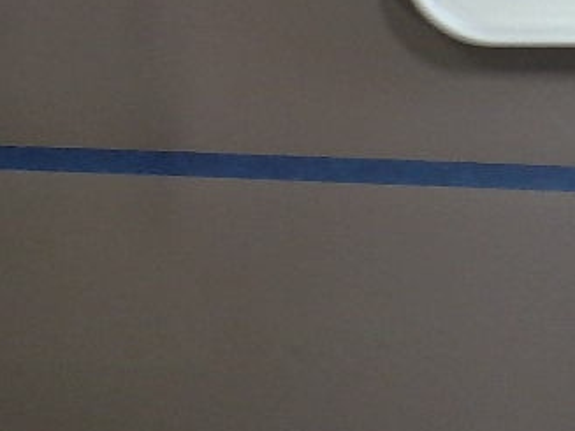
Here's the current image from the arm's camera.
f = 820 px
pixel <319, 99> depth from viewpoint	33.3 cm
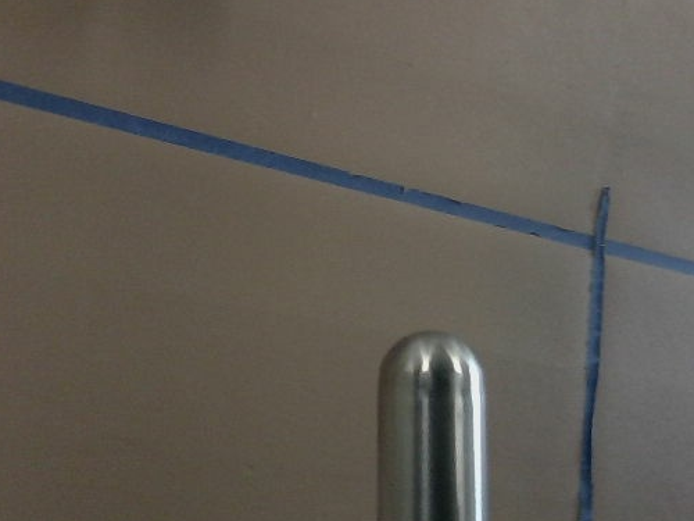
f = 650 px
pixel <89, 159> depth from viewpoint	30.4 cm
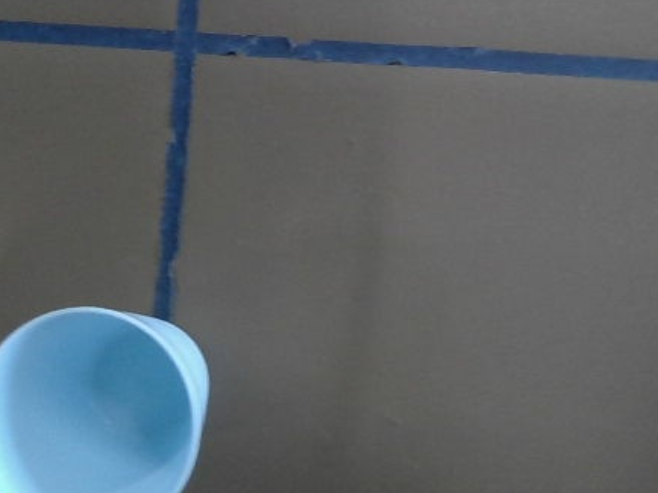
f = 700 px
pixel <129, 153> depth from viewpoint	31.5 cm
